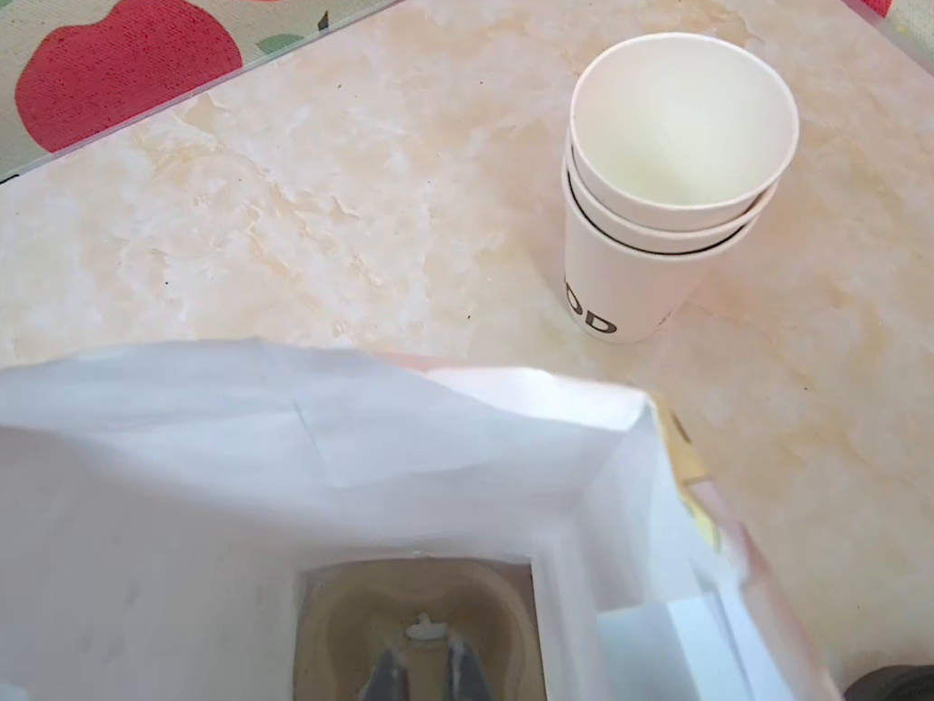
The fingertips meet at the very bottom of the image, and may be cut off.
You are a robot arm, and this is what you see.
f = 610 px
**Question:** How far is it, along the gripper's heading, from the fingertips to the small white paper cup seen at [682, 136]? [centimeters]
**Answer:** 24.2

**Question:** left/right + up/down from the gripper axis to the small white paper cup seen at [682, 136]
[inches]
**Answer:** right by 5.1, then up by 1.2

